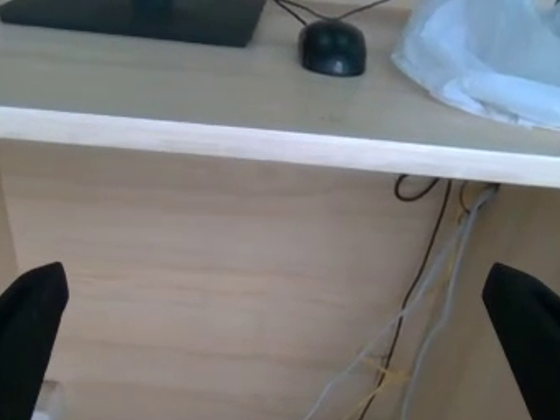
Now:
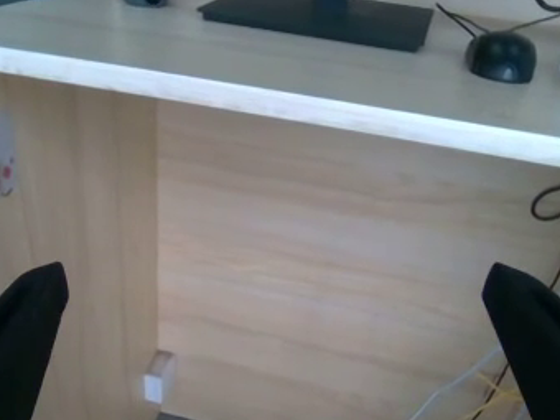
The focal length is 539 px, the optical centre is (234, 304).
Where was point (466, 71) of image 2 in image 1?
[299, 66]
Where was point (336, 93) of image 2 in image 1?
[146, 107]
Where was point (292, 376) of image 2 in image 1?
[187, 386]
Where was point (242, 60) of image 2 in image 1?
[38, 73]
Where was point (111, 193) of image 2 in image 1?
out of view
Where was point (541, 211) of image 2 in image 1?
[403, 193]
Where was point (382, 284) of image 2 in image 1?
[263, 282]
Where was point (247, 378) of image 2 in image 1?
[141, 395]
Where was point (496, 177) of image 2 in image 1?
hidden
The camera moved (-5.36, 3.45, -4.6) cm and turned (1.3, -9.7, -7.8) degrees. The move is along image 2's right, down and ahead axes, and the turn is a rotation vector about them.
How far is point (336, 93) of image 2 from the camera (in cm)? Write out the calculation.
Same point in image 1: (146, 107)
Lens distortion: small
Without the rotation = (146, 107) rotated by (-1.3, 9.7, 7.8) degrees = (264, 119)
Disparity in x = 264 - 336 = -72 px
Pixels from centre = 264 - 234 = 30 px
Depth = (focal length * move right - pixels from centre * move ahead) / disparity = (539 * (-5.36) - 30 * (-4.6)) / (-72) = (-2889.04 - (-138)) / (-72) = -2751.04 / (-72) = 38.2 cm
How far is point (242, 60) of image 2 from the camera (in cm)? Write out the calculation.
Same point in image 1: (38, 73)
Lens distortion: small
Without the rotation = (38, 73) rotated by (-1.3, 9.7, 7.8) degrees = (167, 79)
Disparity in x = 167 - 242 = -75 px
Pixels from centre = 167 - 234 = -67 px
Depth = (focal length * move right - pixels from centre * move ahead) / disparity = (539 * (-5.36) - (-67) * (-4.6)) / (-75) = (-2889.04 - 308.2) / (-75) = -3197.24 / (-75) = 42.6 cm
